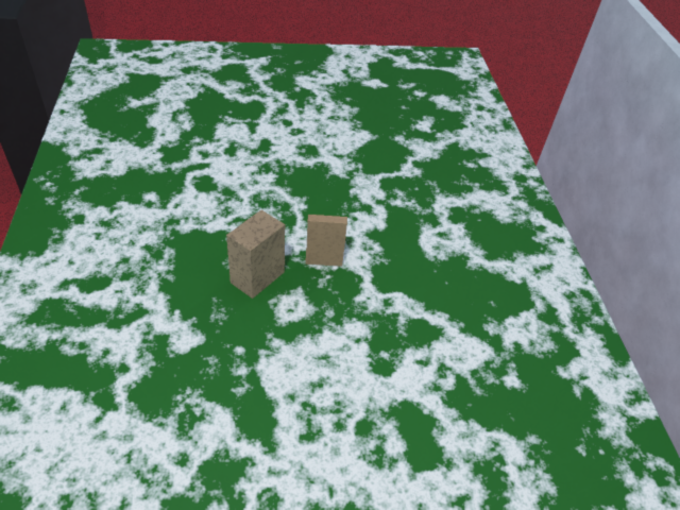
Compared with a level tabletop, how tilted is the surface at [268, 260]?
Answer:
roughly 90 deg
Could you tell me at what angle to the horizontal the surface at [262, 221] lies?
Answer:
roughly 0 deg
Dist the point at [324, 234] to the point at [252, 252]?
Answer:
roughly 0.09 meters
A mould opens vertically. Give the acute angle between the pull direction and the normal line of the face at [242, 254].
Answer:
roughly 90 deg
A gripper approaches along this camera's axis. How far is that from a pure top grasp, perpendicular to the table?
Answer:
roughly 43 deg
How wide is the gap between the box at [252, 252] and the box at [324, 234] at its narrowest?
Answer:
roughly 0.03 meters
